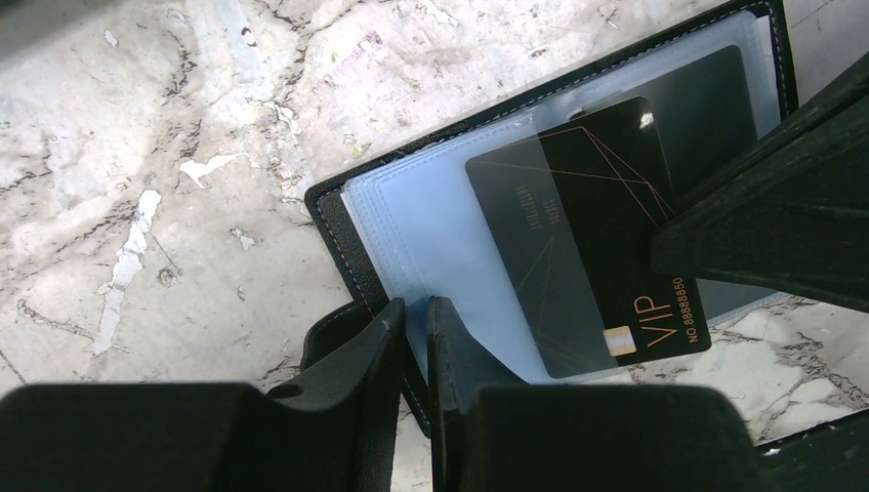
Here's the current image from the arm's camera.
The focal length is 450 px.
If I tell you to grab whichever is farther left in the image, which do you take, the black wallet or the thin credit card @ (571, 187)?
The black wallet.
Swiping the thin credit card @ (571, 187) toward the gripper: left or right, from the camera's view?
Left.
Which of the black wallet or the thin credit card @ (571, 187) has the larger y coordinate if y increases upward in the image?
The thin credit card.
